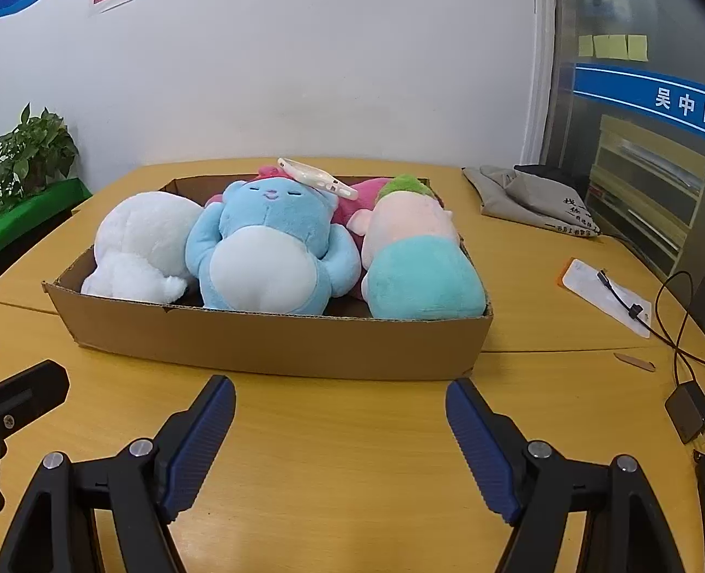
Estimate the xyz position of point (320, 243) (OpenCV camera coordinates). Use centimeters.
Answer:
(-3.5, -4.7, 36.9)

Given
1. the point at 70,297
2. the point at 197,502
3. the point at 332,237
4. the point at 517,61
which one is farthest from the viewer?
the point at 517,61

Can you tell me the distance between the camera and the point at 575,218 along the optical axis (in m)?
0.639

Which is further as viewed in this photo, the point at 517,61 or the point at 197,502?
the point at 517,61

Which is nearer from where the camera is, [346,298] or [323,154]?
[346,298]

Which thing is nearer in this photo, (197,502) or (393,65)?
(197,502)

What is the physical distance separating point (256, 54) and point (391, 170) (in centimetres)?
54.4

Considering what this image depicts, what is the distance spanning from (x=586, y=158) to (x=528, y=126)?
218 millimetres

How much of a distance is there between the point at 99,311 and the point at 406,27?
3.246 ft

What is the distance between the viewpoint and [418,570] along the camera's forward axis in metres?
0.177

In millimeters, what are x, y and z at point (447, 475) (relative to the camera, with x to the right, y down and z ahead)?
(81, 158, 244)

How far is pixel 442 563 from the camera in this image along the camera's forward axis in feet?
0.593

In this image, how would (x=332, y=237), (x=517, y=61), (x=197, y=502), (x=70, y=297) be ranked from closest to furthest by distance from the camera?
(x=197, y=502), (x=70, y=297), (x=332, y=237), (x=517, y=61)

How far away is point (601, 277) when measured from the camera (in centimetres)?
48.4

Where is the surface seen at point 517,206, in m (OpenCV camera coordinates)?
(0.365, -0.174, 0.665)

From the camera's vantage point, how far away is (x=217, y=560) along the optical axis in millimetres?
172

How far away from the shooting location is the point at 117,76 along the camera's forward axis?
78.5 cm

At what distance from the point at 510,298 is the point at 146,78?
3.959 ft

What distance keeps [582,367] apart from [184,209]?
0.545m

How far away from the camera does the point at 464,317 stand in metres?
0.263

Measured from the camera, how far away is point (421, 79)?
841mm

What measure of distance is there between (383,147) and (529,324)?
75.3 centimetres

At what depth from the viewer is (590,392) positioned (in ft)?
1.017
